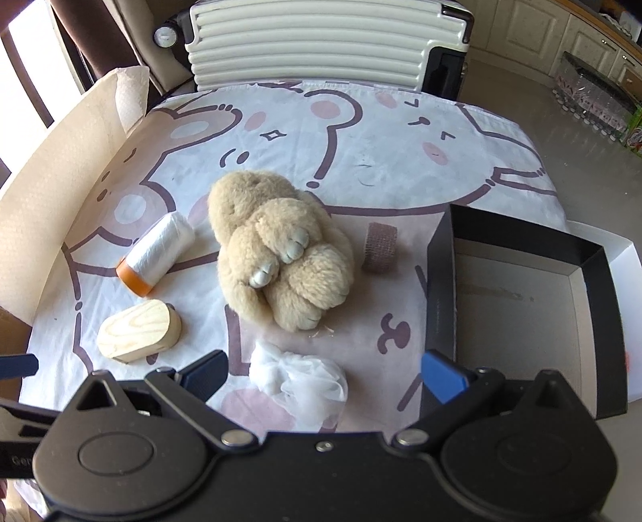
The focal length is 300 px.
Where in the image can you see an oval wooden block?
(138, 331)

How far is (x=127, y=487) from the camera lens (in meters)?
0.037

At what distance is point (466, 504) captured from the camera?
37 millimetres

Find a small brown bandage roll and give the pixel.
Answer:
(380, 247)

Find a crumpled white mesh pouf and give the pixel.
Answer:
[298,382]

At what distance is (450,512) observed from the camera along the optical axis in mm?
37

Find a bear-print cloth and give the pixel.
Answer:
(401, 132)

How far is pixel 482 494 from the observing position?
0.124 ft

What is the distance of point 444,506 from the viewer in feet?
0.124

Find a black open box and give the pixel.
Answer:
(517, 304)

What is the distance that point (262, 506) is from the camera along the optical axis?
0.040 meters
